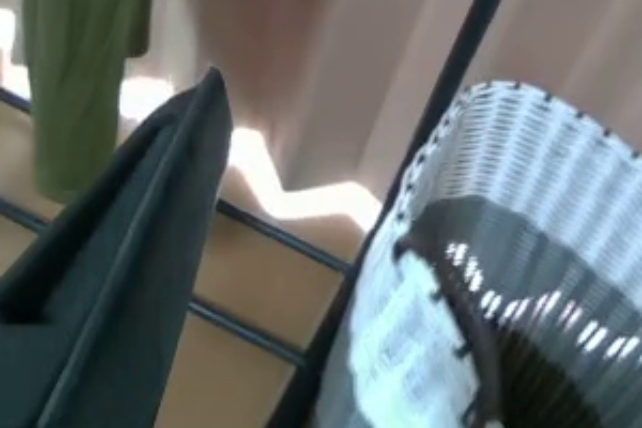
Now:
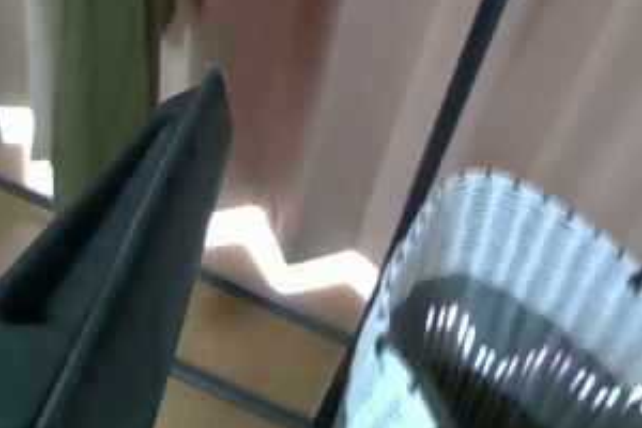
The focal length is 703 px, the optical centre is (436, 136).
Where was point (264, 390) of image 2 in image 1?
[255, 316]
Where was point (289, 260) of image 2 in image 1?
[287, 186]
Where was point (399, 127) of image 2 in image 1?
[414, 43]
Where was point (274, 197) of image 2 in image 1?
[274, 121]
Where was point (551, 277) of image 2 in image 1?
[577, 203]
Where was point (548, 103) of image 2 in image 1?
[580, 21]
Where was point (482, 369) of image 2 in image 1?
[491, 305]
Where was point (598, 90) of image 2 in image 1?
[636, 9]
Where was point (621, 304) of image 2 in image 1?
out of view
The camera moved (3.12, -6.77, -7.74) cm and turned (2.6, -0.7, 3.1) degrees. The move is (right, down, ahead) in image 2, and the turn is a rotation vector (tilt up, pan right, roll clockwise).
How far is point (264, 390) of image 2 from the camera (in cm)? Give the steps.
Match in image 1: (255, 316)
Lens distortion: small
Corrected for the turn = (255, 316) rotated by (-2.6, 0.7, -3.1) degrees = (273, 359)
Disparity in y = 359 - 390 = -31 px
Pixels from centre = 359 - 136 = 223 px
Depth = (focal length * move down - pixels from centre * move ahead) / disparity = (703 * (-6.77) - 223 * (-7.74)) / (-31) = (-4759.31 - (-1726.02)) / (-31) = -3033.29 / (-31) = 97.8 cm
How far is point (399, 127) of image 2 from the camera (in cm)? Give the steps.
Match in image 1: (414, 43)
Lens distortion: small
Corrected for the turn = (414, 43) rotated by (-2.6, 0.7, -3.1) degrees = (419, 76)
Disparity in y = 76 - 127 = -51 px
Pixels from centre = 76 - 136 = -60 px
Depth = (focal length * move down - pixels from centre * move ahead) / disparity = (703 * (-6.77) - (-60) * (-7.74)) / (-51) = (-4759.31 - 464.4) / (-51) = -5223.71 / (-51) = 102.4 cm
